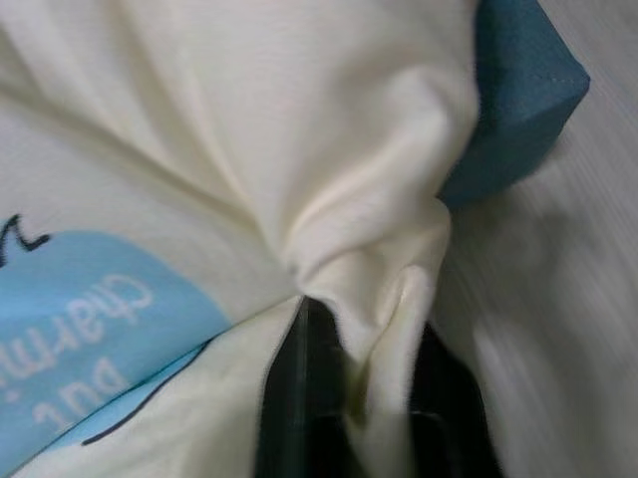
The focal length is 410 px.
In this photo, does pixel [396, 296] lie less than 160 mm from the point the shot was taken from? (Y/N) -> Y
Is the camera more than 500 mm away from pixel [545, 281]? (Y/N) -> N
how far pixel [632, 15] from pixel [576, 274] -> 291 mm
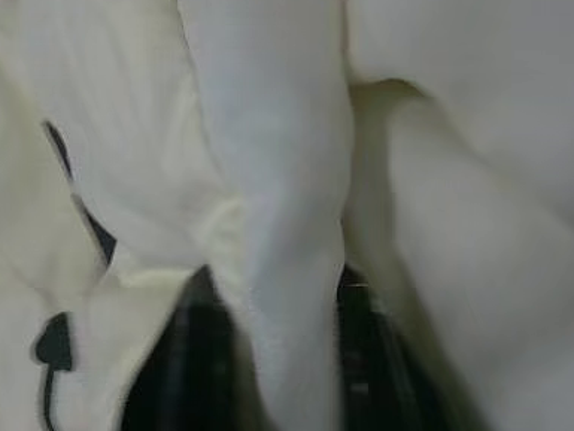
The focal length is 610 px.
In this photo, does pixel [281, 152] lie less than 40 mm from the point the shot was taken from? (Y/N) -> N
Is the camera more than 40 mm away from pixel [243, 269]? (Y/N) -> Y
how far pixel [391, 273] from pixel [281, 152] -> 27 mm
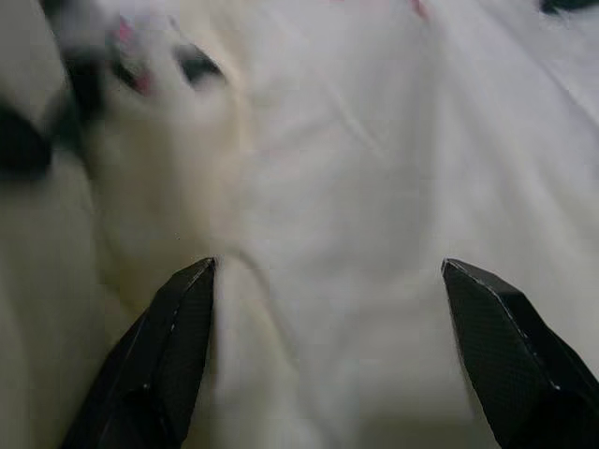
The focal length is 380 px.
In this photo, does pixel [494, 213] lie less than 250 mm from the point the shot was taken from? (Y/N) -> Y
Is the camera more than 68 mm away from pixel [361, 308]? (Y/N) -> Y
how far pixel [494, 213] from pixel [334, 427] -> 89 mm
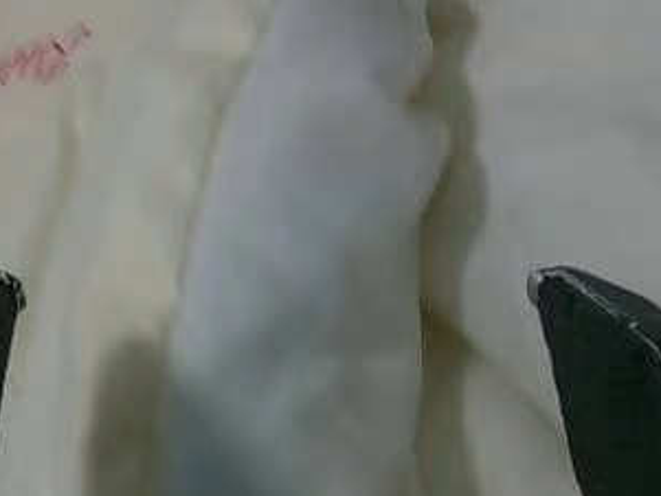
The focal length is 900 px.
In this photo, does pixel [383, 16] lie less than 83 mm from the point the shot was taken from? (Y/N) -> N
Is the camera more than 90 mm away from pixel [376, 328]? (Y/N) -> Y
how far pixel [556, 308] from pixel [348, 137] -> 60 mm
